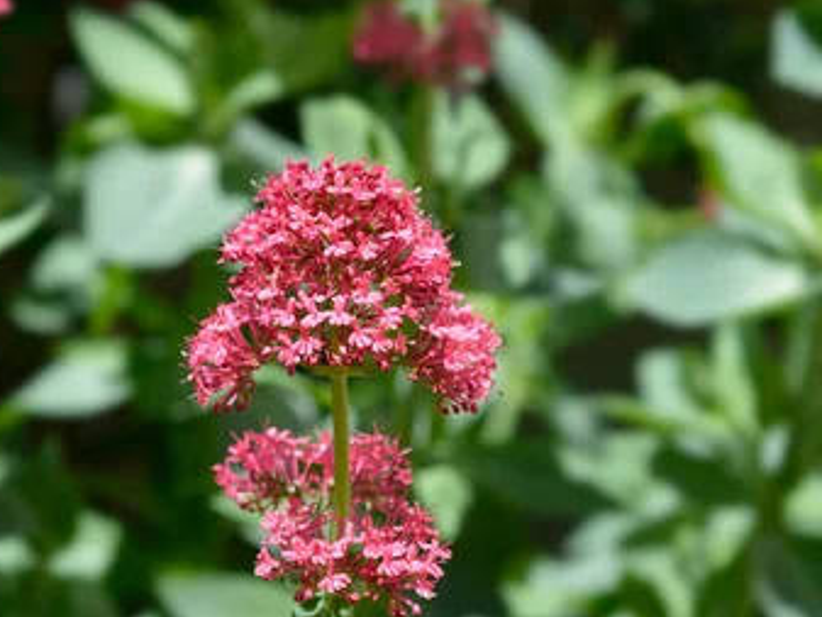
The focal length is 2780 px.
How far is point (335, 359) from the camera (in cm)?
50.4
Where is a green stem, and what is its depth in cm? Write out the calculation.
Position in the image: (342, 447)
Edge pixels: (340, 371), (342, 530)
Apparent span = sqrt((342 - 340)^2 + (530 - 371)^2) = 159 px
True span ≈ 2.9 cm
Distance = focal length * true span / apparent span = 2780 * 2.9 / 159 = 50.7 cm
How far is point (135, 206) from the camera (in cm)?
85.0
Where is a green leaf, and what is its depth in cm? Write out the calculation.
Position in the image: (713, 281)
Edge pixels: (625, 286), (806, 276)
Apparent span = sqrt((806 - 625)^2 + (286 - 276)^2) = 181 px
True span ≈ 5.5 cm
Distance = focal length * true span / apparent span = 2780 * 5.5 / 181 = 84.5 cm
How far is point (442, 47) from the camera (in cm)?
78.8
